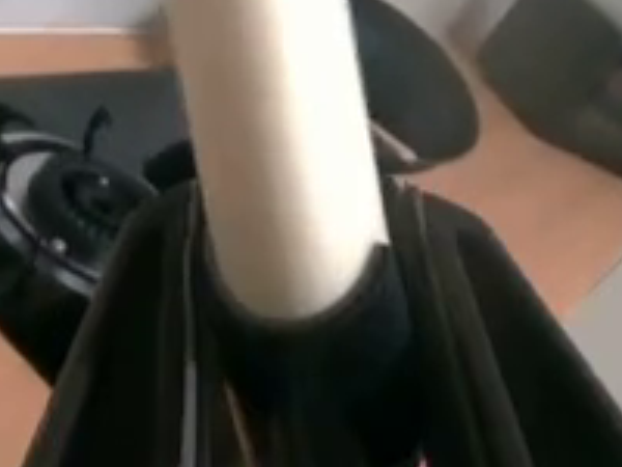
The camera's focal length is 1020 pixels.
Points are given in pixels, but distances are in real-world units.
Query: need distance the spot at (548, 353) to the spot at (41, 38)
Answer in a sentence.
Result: distance from the spot at (548, 353) to the spot at (41, 38) is roughly 821 mm
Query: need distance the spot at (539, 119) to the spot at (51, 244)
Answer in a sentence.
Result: distance from the spot at (539, 119) to the spot at (51, 244) is roughly 993 mm
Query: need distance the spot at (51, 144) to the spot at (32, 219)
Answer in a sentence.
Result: distance from the spot at (51, 144) to the spot at (32, 219) is roughly 81 mm
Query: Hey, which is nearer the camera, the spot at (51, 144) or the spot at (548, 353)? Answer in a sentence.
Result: Looking at the spot at (51, 144) and the spot at (548, 353), the camera sits closer to the spot at (548, 353).
